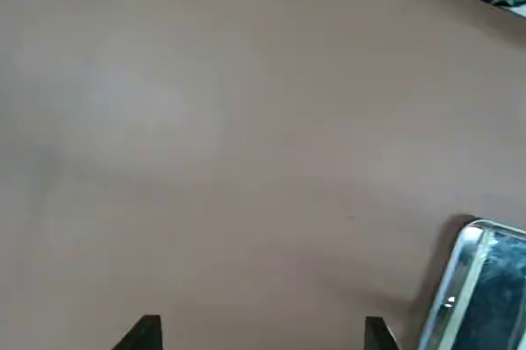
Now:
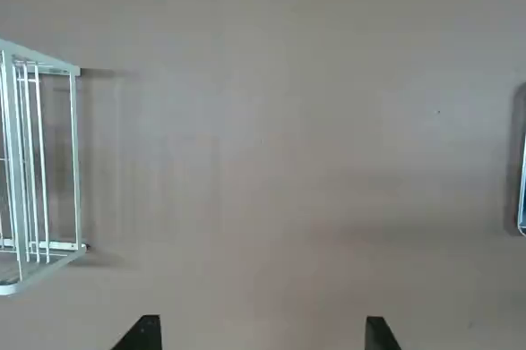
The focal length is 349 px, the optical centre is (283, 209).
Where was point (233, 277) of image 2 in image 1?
[44, 346]
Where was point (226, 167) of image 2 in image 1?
[72, 206]
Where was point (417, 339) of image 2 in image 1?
out of view
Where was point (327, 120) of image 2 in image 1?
[219, 186]
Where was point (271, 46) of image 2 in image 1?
[174, 72]
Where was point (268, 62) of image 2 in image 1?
[164, 91]
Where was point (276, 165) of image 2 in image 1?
[139, 222]
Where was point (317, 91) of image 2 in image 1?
[217, 147]
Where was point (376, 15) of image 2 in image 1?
[315, 79]
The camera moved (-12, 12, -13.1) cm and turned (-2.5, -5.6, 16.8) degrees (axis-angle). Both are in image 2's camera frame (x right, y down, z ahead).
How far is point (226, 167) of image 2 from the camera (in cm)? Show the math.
Same point in image 1: (72, 206)
Lens distortion: small
Corrected for the turn = (72, 206) rotated by (2.5, 5.6, -16.8) degrees = (122, 245)
Parallax in x = 122 - 226 = -104 px
Pixels from centre = 122 - 283 = -161 px
Depth = (focal length × move right - pixels from centre × move ahead) / parallax = (349 × (-12) - (-161) × (-13.1)) / (-104) = (-4188 - 2109.1) / (-104) = -6297.1 / (-104) = 60.5 cm
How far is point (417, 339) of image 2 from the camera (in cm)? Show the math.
Same point in image 1: out of view, so can't triangulate
Depth by eye ≈ 64.8 cm
